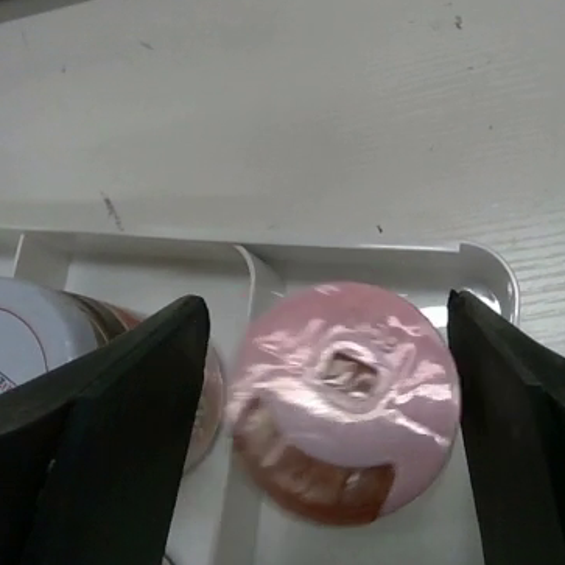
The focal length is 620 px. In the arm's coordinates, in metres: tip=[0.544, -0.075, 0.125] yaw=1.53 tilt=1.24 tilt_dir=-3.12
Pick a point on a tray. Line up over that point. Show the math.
Tray: at (237, 545)
Spot straight below the gripper: (327, 306)
Offset right in the picture ≈ -0.053 m
Offset up in the picture ≈ -0.063 m
Picture right, in the arm's axes = (cos(yaw), sin(yaw)) = (cos(1.53), sin(1.53)) = (0.041, 0.999)
Picture up, in the arm's axes = (-sin(yaw), cos(yaw)) = (-0.999, 0.041)
Move = offset right * picture right + offset up * picture up = -0.053 * (0.041, 0.999) + (-0.063) * (-0.999, 0.041) = (0.061, -0.056) m
New position = tip + move = (0.544, -0.075) + (0.061, -0.056) = (0.605, -0.131) m
Length of the move = sqrt(0.061^2 + (-0.056)^2) = 0.083 m
Lined up to begin with (within 0.02 m)? 0.083 >= 0.02, so no
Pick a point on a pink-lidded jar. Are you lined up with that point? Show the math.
Pink-lidded jar: at (343, 400)
Spot straight below the gripper: (327, 306)
Offset right in the picture ≈ 0.008 m
Offset up in the picture ≈ -0.024 m
Picture right, in the arm's axes = (cos(yaw), sin(yaw)) = (cos(1.53), sin(1.53)) = (0.041, 0.999)
Picture up, in the arm's axes = (-sin(yaw), cos(yaw)) = (-0.999, 0.041)
Move = offset right * picture right + offset up * picture up = 0.008 * (0.041, 0.999) + (-0.024) * (-0.999, 0.041) = (0.024, 0.007) m
New position = tip + move = (0.544, -0.075) + (0.024, 0.007) = (0.568, -0.068) m
Length of the move = sqrt(0.024^2 + 0.007^2) = 0.025 m
Lined up (within 0.02 m)? 0.025 >= 0.02, so no
